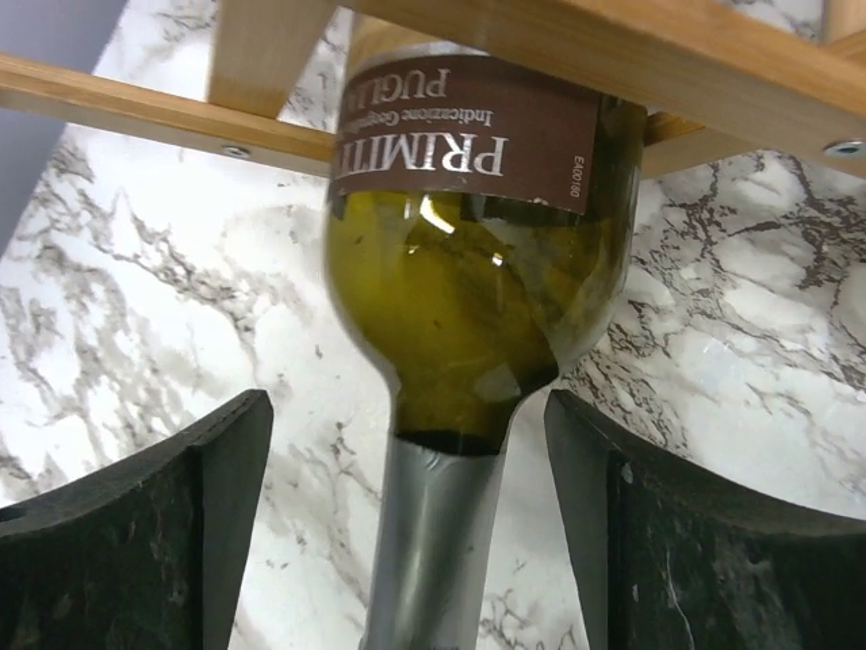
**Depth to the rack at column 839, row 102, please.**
0.098 m

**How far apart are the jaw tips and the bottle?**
0.062 m

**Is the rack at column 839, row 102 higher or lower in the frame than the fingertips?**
higher

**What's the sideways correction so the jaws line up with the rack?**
right 0.075 m

